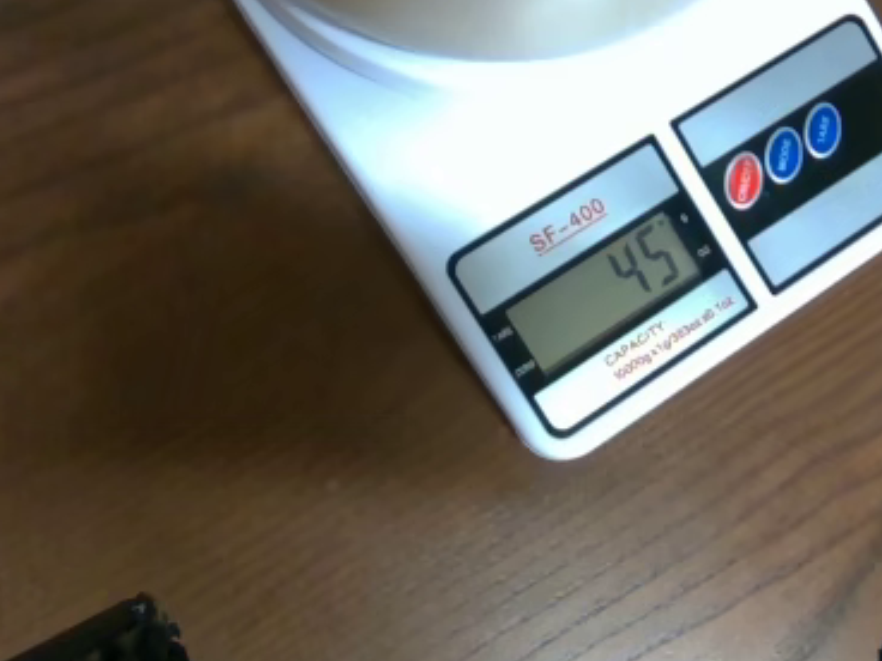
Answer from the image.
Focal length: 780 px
[INFO] the display width estimate (cm): 2.0
[INFO] the display end-to-end length (cm): 5.1
